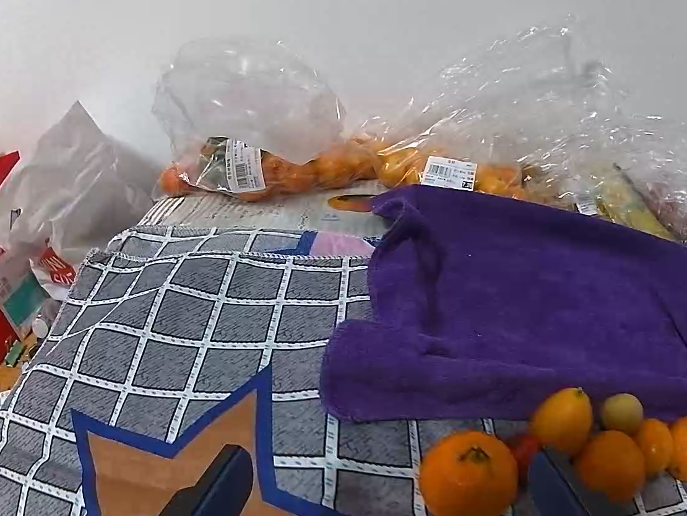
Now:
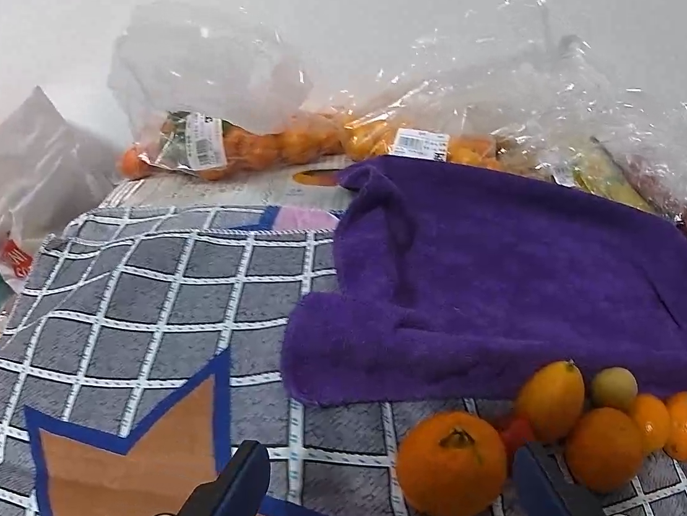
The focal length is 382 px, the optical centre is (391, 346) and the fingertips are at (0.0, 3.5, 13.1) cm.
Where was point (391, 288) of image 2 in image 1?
[420, 316]
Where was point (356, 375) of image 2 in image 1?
[386, 395]
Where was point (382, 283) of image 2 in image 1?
[412, 311]
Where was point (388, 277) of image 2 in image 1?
[418, 306]
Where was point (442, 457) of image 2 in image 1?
[460, 471]
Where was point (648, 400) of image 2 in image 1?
[654, 424]
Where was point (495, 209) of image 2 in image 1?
[519, 239]
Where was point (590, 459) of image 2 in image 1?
[597, 478]
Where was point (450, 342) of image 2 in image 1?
[472, 368]
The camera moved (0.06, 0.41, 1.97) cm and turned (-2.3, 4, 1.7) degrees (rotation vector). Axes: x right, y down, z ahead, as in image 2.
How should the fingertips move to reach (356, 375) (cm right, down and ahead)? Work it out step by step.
Same point in image 1: (386, 395)
Lens distortion: small
With the camera's turn undone = (386, 395) rotated by (2.3, -4, -1.7) degrees = (361, 380)
Parallax in x = 361 - 356 = 5 px, too small to triangulate
Depth ~ 16.0 cm
Right of the camera = (x - centre x) * depth / focal length = (356 - 391) * 16.0 / 382 = -1.5 cm
Down from the camera = (y - centre y) * depth / focal length = (375 - 346) * 16.0 / 382 = 1.2 cm
From the fingertips = (right, down, depth) - fingertips = (-1.5, 1.2, 16.0) - (0.0, 3.5, 13.1) = (-1.5, -2.3, 2.9) cm
Between the fingers? no
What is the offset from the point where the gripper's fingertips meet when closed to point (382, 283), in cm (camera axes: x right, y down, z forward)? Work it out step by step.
Same point in image 1: (412, 311)
Lens distortion: too large to triangulate
Depth ~ 18.0 cm
Right of the camera = (x - centre x) * depth / focal length = (382 - 391) * 18.0 / 382 = -0.4 cm
Down from the camera = (y - centre y) * depth / focal length = (283 - 346) * 18.0 / 382 = -3.0 cm
From the fingertips = (right, down, depth) - fingertips = (-0.4, -3.0, 18.0) - (0.0, 3.5, 13.1) = (-0.4, -6.5, 4.9) cm
Between the fingers? no
